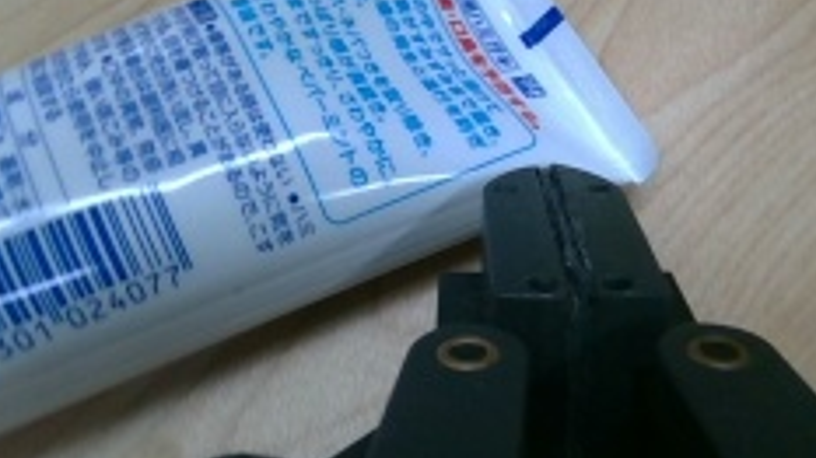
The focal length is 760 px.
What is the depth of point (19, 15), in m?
0.133
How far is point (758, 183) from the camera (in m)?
0.119
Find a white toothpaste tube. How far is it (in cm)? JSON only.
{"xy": [5, 249], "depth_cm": 8.9}
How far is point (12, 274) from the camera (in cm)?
8.9
